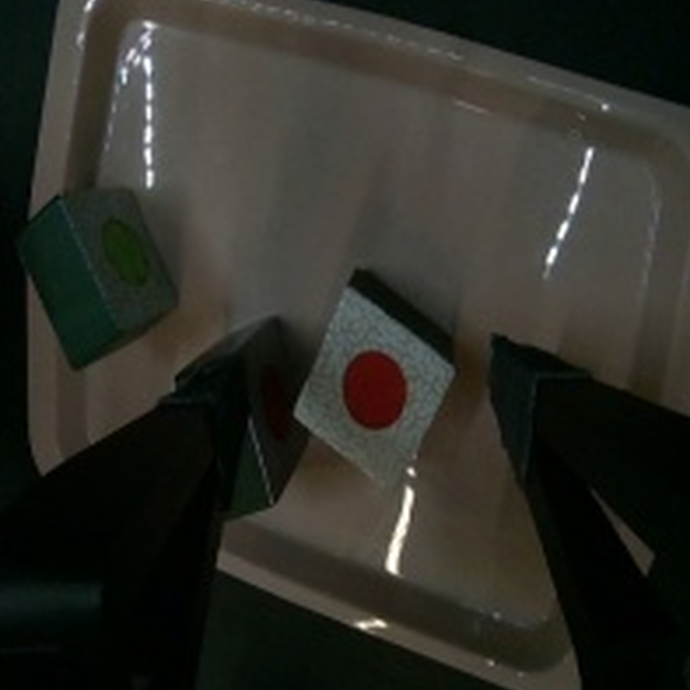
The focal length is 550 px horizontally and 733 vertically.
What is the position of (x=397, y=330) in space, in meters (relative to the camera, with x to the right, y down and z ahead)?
(0.015, -0.003, 0.158)

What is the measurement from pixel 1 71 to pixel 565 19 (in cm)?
19.3

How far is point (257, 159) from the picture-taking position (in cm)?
18.0

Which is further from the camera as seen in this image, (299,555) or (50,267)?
(299,555)

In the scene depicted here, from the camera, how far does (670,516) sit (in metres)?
0.08

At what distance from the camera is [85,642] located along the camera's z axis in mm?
70

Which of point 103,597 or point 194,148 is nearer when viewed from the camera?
point 103,597

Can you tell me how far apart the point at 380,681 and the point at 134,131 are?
17.3 centimetres

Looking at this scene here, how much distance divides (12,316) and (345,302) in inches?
5.45

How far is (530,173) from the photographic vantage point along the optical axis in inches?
6.52

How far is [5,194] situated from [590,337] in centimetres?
21.0

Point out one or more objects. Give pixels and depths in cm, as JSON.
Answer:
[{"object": "pink tray", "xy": [590, 176], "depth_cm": 16.2}]

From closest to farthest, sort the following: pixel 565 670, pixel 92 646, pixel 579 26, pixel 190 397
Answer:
pixel 92 646
pixel 190 397
pixel 579 26
pixel 565 670

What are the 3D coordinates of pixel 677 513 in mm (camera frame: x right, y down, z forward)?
(46, 18, 77)

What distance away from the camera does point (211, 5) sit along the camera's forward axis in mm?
168

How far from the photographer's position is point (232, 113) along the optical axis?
7.07 inches

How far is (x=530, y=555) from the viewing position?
0.19m

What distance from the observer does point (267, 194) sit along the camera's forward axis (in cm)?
18.2
